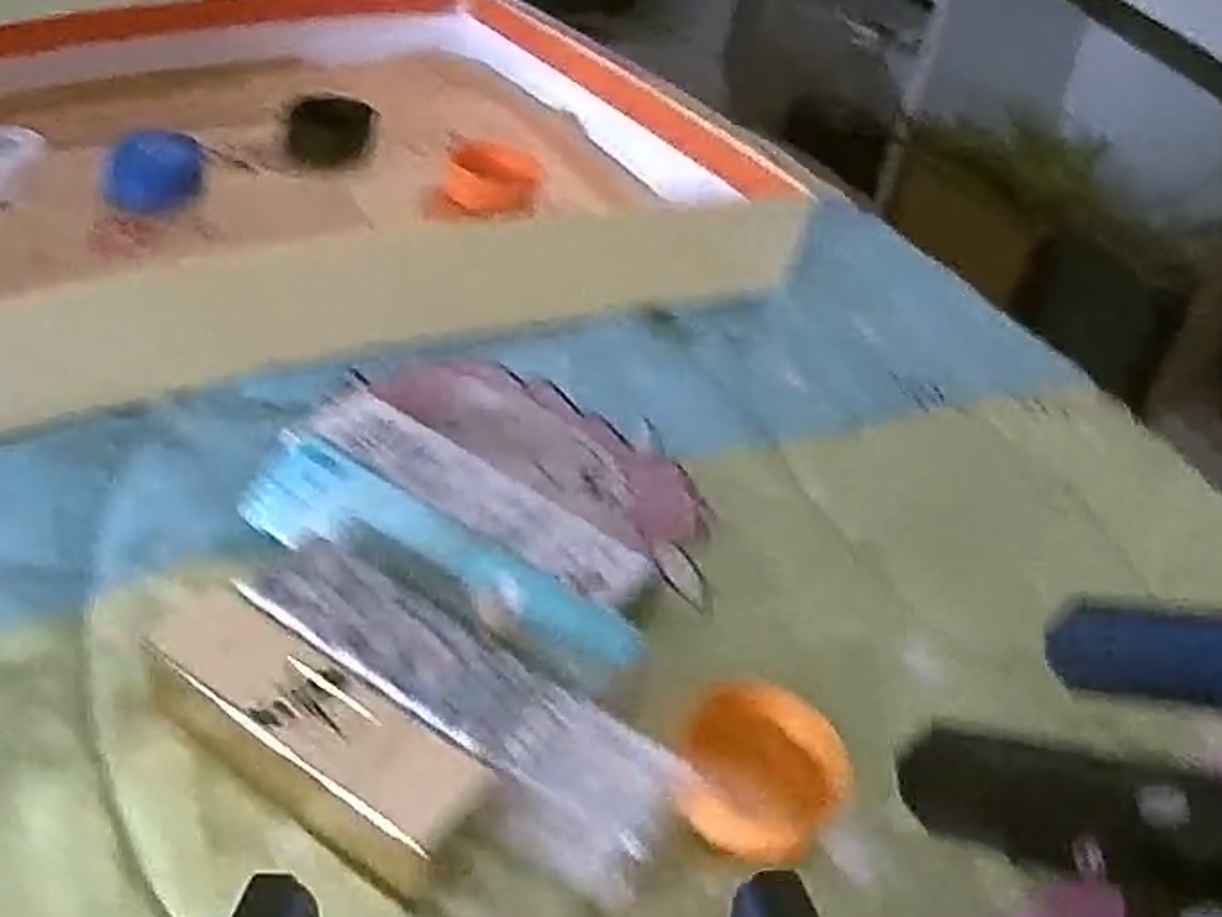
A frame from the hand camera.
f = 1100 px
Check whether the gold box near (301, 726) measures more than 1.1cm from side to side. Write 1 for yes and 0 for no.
1
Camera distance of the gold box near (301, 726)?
Approximately 16.1cm.
